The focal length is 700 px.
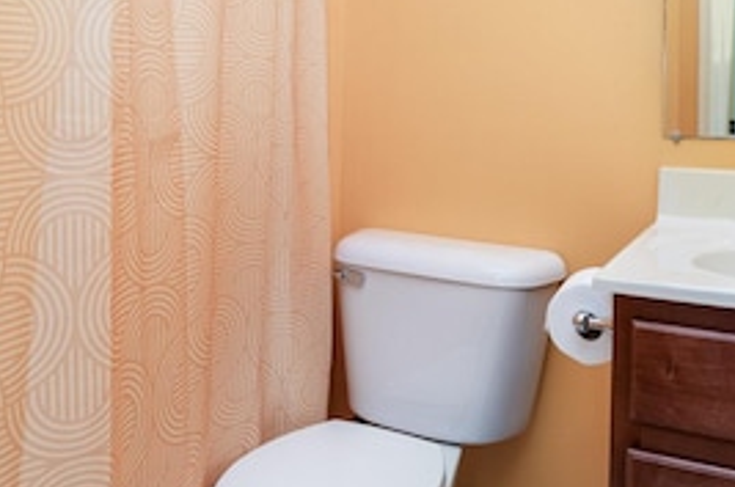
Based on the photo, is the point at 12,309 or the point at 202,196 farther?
the point at 202,196

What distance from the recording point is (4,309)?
0.89 meters

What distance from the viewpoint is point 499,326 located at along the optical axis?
1.40 meters

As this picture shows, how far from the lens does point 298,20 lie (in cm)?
139

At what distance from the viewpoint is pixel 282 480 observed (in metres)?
1.26

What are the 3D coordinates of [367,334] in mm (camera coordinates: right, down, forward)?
(11, 173, 1530)

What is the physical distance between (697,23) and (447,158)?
1.95ft

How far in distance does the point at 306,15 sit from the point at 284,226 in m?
0.43

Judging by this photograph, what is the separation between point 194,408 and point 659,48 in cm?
106

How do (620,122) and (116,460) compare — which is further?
(620,122)

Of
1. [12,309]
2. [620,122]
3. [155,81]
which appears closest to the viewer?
[12,309]

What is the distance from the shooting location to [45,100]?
0.89 meters

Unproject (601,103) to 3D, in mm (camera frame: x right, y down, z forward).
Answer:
(481, -289, 1362)

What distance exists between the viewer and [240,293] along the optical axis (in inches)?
53.2

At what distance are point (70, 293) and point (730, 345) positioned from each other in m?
0.84

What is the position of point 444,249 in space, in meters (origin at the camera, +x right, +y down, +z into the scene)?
(0.17, 0.00, 1.47)

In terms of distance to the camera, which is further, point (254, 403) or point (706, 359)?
point (254, 403)

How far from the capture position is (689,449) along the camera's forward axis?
0.97 metres

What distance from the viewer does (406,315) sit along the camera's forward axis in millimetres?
1475

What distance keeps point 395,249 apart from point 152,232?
1.75 feet

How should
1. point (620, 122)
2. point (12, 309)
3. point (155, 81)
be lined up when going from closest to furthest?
point (12, 309), point (155, 81), point (620, 122)

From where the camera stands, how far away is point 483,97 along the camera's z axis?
1481 millimetres

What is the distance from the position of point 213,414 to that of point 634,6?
1.09 meters
